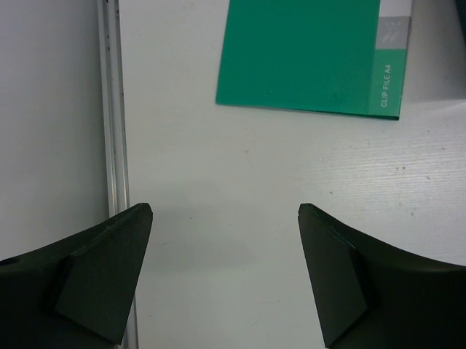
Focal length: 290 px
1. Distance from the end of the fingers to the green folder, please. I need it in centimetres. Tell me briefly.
30.6 centimetres in a straight line.
